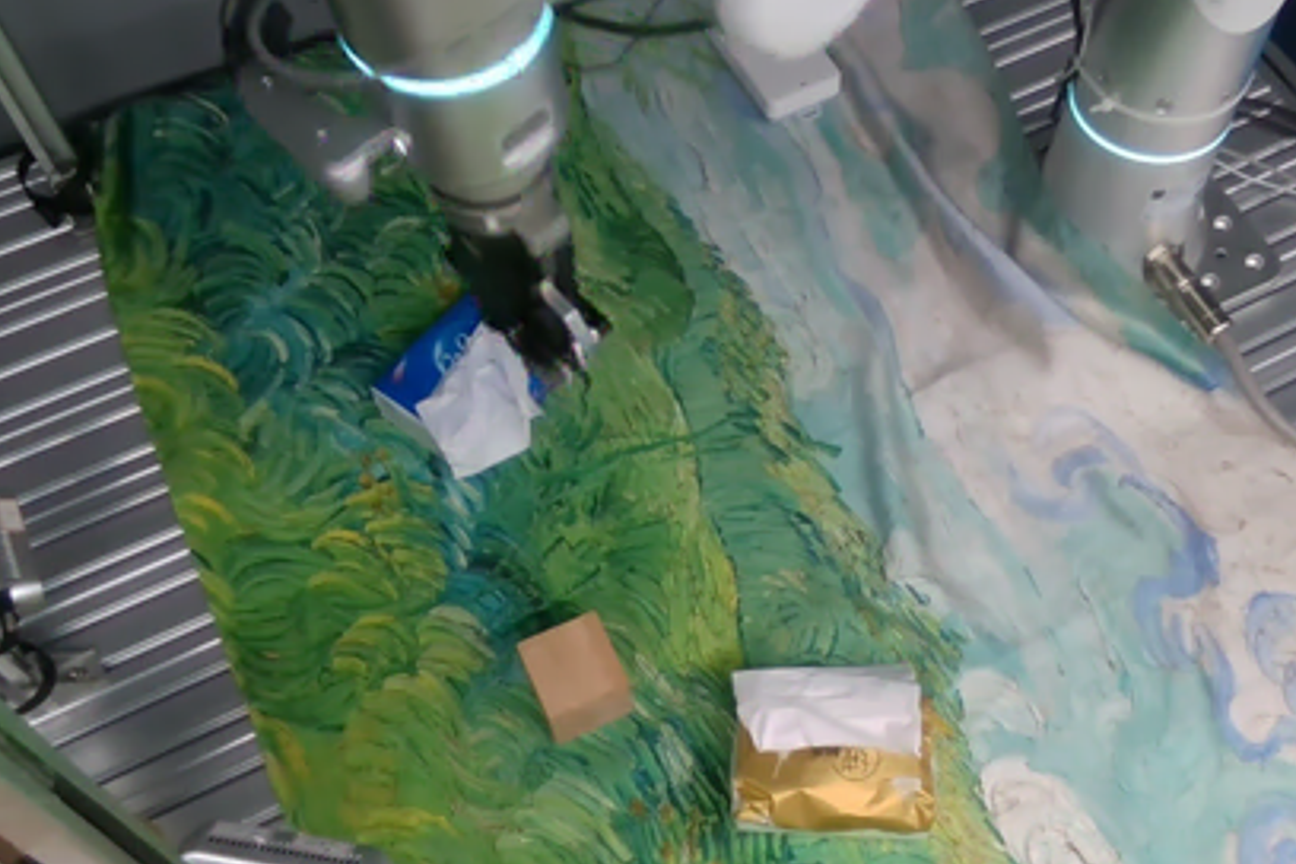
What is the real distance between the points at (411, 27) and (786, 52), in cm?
16.3
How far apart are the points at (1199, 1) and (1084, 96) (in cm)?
14.3
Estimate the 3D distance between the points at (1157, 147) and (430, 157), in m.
0.576
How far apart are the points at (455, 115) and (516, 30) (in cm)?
5.6
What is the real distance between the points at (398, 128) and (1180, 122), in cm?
58.6
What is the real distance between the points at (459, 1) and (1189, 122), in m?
0.602
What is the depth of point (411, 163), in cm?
72.9
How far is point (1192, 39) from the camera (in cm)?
97.5
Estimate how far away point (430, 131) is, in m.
0.696
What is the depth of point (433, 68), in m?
0.657
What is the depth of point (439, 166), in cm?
72.0
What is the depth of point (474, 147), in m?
0.707
